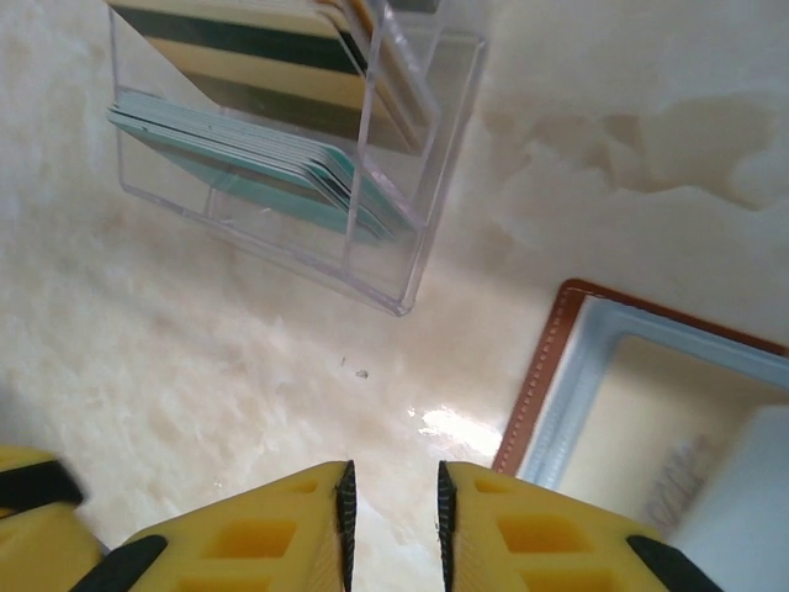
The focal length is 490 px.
Query: Estimate how far the brown cover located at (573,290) sits to the left or right of the gripper tips. Measure in cm.
Result: right by 5.4
Query: Which direction along the image's vertical axis must the gripper shift to point at the brown cover?
Result: up
Query: gripper pushed 20 centimeters where it points... still short of the brown cover? Write 1 for yes and 0 for no.
Result: 0
